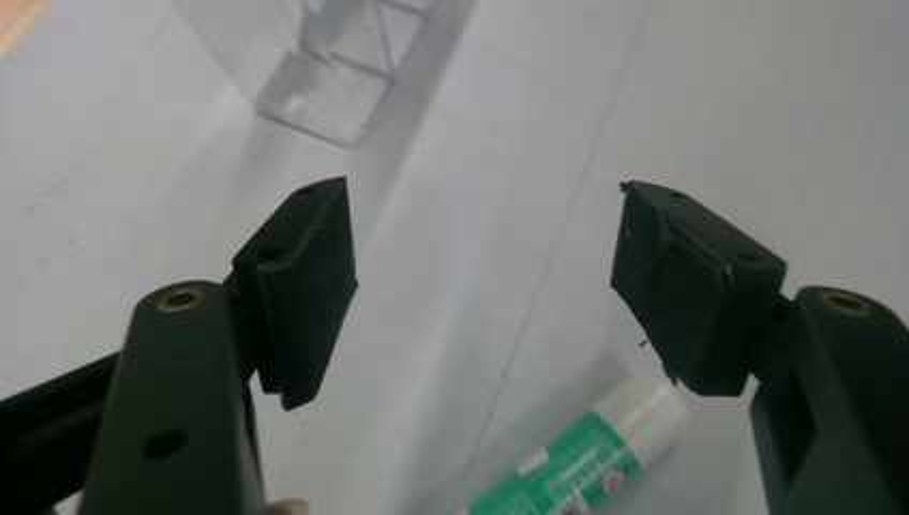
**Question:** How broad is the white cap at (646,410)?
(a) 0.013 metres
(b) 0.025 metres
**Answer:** b

